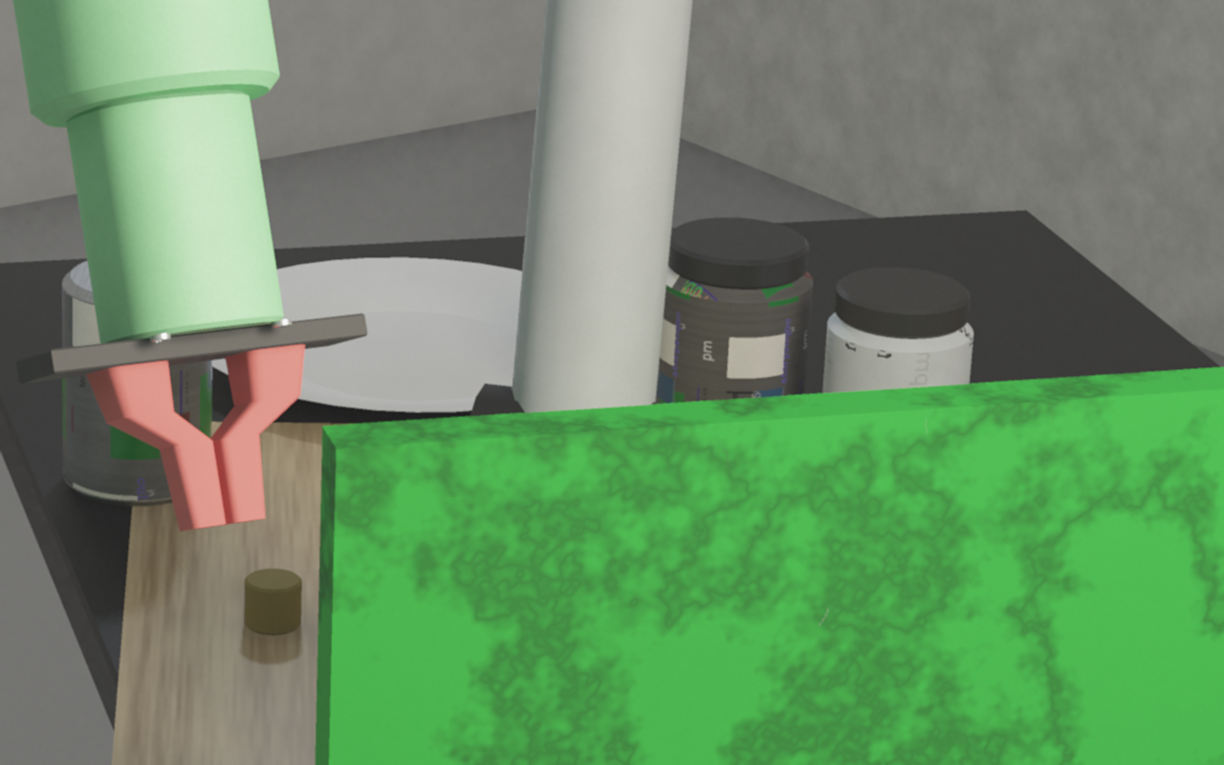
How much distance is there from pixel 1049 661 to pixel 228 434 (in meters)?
0.444

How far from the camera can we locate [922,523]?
1.292 m

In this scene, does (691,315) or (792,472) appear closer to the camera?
(792,472)

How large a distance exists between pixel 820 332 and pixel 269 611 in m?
0.528

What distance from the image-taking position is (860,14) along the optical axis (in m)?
5.055

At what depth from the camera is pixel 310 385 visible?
206.3 cm

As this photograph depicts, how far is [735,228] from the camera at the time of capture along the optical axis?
1906mm

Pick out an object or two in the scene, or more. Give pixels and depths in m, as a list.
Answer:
- cylinder [273,601]: 1.773 m

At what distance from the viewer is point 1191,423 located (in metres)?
1.309

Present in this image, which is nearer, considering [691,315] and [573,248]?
[573,248]

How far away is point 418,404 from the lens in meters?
2.030

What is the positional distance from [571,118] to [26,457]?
0.613m

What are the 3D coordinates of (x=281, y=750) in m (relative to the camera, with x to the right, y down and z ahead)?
(-0.143, 0.159, 1.670)

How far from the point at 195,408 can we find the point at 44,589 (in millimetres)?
1985

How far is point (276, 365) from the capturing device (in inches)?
38.31

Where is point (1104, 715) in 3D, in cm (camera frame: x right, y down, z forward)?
(17.1, 11.6, 134.1)

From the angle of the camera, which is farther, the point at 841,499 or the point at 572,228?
the point at 572,228

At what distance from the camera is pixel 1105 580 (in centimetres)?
132.2
